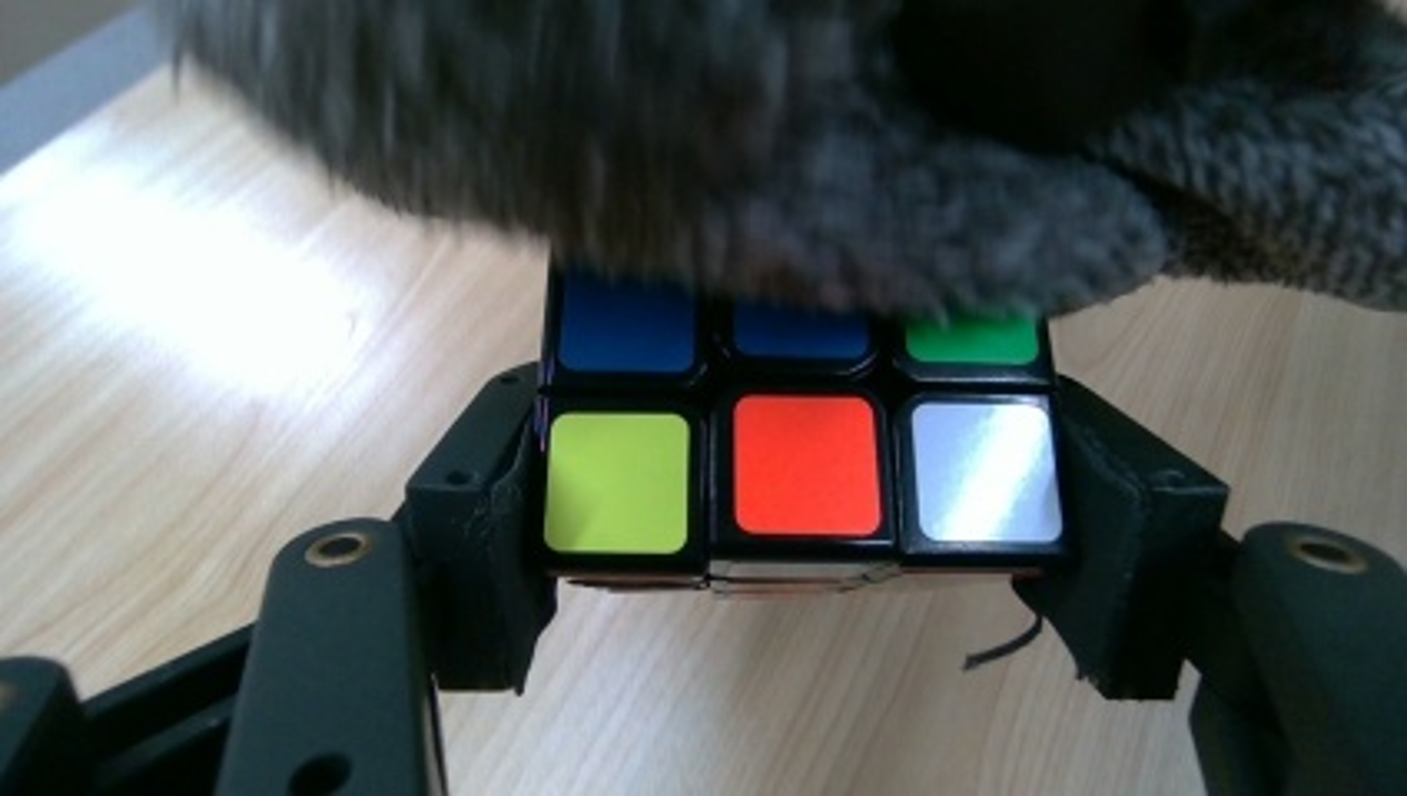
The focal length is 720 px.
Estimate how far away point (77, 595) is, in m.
0.205
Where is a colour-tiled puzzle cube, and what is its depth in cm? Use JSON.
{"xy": [801, 465], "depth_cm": 6.6}
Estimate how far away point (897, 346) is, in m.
0.071
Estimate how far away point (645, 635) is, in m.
0.174
